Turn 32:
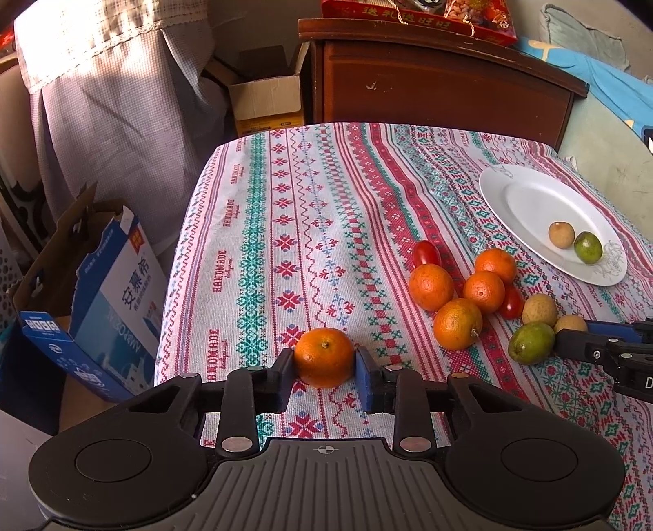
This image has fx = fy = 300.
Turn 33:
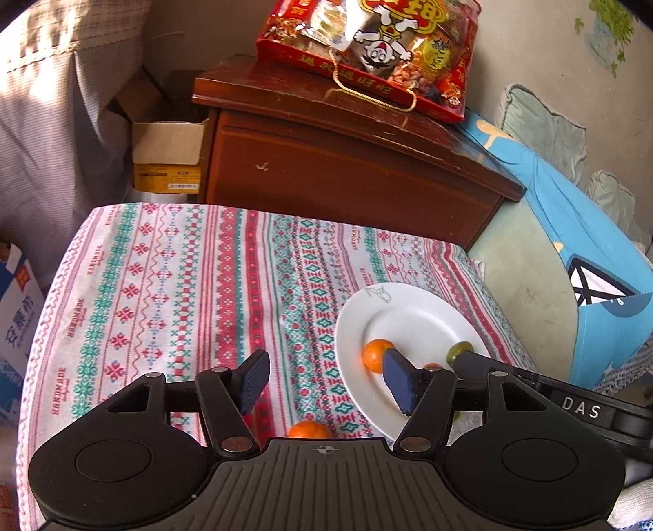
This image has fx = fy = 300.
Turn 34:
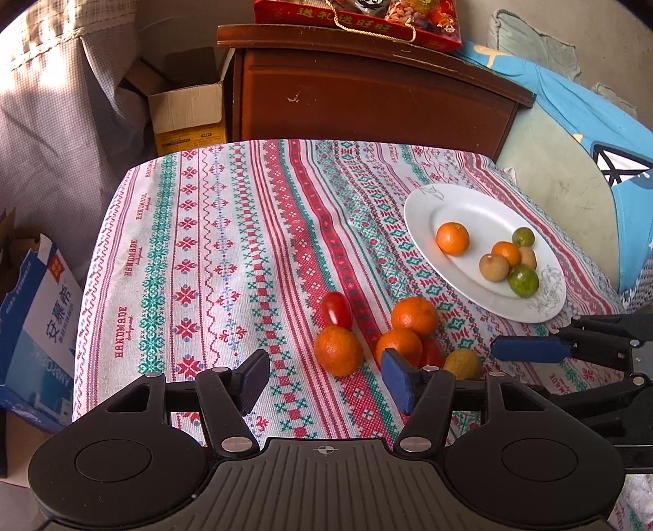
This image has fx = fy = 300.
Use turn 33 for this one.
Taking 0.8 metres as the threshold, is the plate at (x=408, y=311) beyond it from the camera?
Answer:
No.
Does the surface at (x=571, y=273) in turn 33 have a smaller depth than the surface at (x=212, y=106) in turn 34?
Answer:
Yes.
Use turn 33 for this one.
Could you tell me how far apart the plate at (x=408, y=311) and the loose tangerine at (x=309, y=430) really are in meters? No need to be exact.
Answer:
0.20
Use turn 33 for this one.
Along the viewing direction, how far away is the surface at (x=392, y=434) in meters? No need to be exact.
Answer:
0.23
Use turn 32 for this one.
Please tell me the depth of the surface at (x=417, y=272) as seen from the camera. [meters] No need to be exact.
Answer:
0.19
